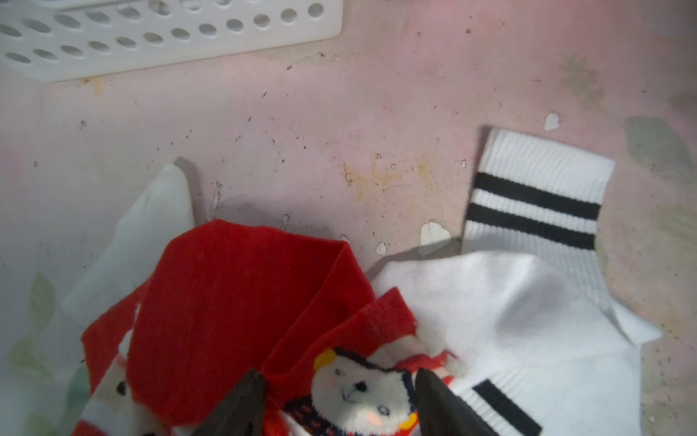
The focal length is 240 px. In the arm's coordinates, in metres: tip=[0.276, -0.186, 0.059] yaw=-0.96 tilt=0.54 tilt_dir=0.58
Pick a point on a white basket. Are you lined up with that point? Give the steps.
White basket: at (78, 43)
Spot straight below the gripper: (340, 369)
Offset right in the image: about -0.132 m
Offset up in the image: about 0.143 m
Image right, in the arm's axes = (cos(yaw), sin(yaw)) = (cos(-0.96), sin(-0.96)) = (0.574, -0.819)
Image up, in the arm's axes = (-sin(yaw), cos(yaw)) = (0.819, 0.574)
Move = offset right * image right + offset up * image up = -0.132 * (0.574, -0.819) + 0.143 * (0.819, 0.574) = (0.041, 0.190) m
Goal = tip + move = (0.276, -0.186) + (0.041, 0.190) = (0.317, 0.004) m
Distance to move = sqrt(0.041^2 + 0.190^2) = 0.194 m
Lined up (within 0.02 m)? 0.194 >= 0.02, so no
